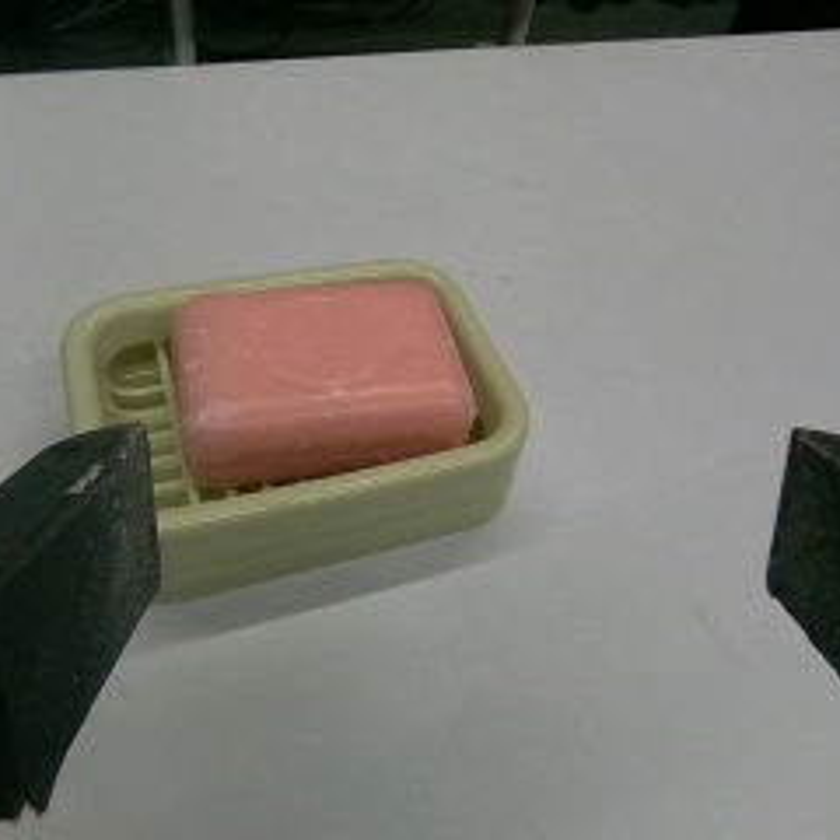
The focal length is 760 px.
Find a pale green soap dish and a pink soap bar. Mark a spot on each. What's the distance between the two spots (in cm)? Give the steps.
Pale green soap dish: at (253, 533), depth: about 19.0 cm
Pink soap bar: at (323, 383), depth: about 19.6 cm
Offset in the image plane: about 4.2 cm
Depth offset = 19.6 - 19.0 = 0.6 cm
Straight-line distance = sqrt(offset in the image plane^2 + depth offset^2) = sqrt(4.2^2 + 0.6^2) = 4.2 cm
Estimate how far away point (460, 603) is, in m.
0.211
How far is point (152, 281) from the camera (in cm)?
27.5
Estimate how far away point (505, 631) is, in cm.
20.8
